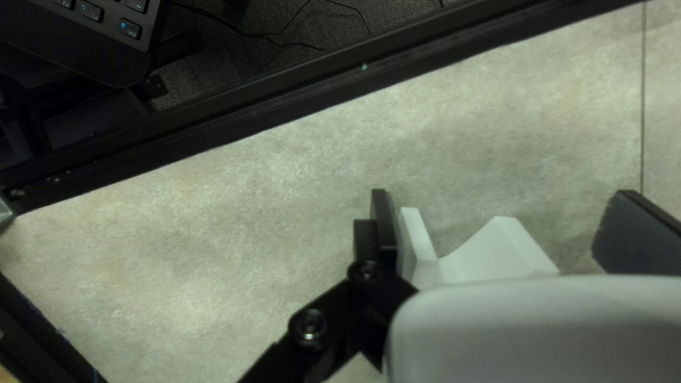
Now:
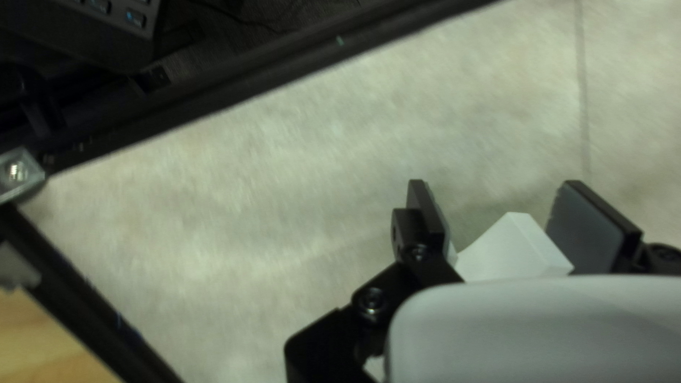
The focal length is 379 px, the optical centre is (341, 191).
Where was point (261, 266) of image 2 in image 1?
[262, 318]
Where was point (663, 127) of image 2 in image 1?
out of view
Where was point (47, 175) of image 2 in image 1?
[14, 213]
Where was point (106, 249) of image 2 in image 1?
[83, 296]
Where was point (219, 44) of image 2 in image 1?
[219, 57]
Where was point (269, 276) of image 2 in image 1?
[270, 328]
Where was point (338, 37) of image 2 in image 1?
[364, 65]
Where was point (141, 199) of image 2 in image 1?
[125, 243]
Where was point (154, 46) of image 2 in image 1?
[150, 58]
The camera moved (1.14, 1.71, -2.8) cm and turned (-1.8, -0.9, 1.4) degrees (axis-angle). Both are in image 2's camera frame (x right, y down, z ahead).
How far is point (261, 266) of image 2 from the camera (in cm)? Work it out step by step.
Same point in image 1: (262, 318)
Lens distortion: small
Without the rotation = (262, 318) rotated by (1.8, 0.9, -1.4) degrees = (272, 306)
Shift in y = 306 - 266 = 40 px
Pixels from centre = 306 - 191 = 115 px
Depth = (focal length × move down - pixels from centre × move ahead) / shift = (379 × 1.71 - 115 × (-2.8)) / 40 = (648.09 - (-322)) / 40 = 970.09 / 40 = 24.3 cm
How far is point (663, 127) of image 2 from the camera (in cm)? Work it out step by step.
Same point in image 1: out of view, so can't triangulate
Depth by eye ≈ 19.7 cm
